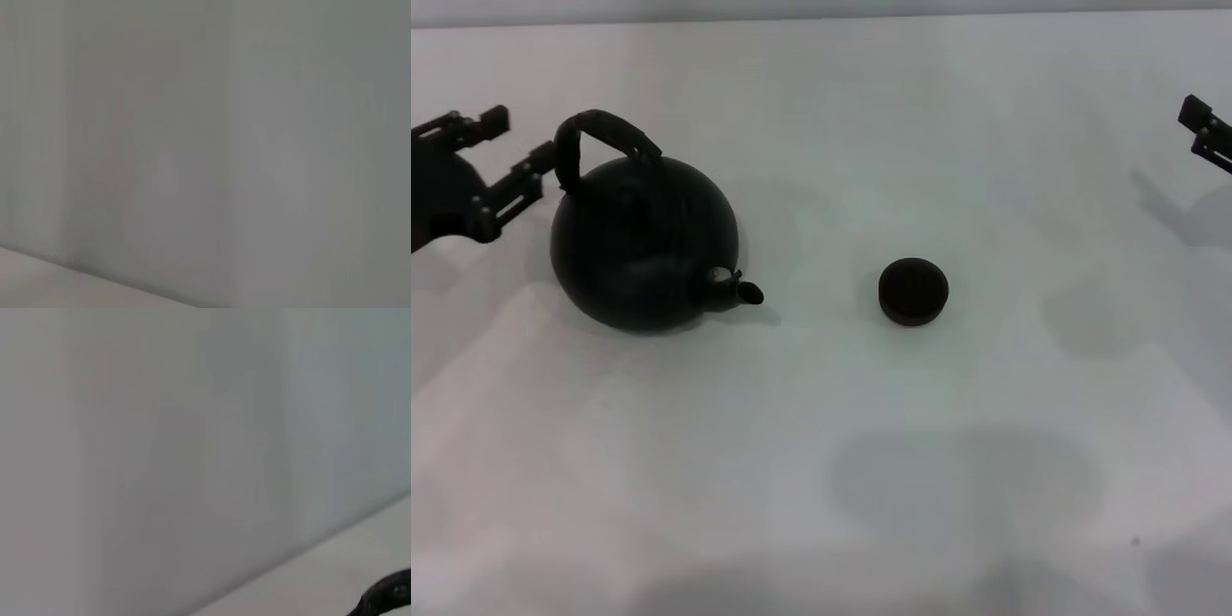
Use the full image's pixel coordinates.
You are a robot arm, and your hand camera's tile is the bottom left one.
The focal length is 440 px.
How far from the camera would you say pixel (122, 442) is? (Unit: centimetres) Looks like 41.0 centimetres.
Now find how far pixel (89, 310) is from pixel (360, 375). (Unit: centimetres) About 40.8 centimetres.
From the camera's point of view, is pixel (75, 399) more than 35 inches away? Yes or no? No
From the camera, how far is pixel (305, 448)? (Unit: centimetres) Approximately 57.8 centimetres.
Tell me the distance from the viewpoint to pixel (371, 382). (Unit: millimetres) Roughly 646 millimetres.
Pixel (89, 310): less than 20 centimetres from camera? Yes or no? No
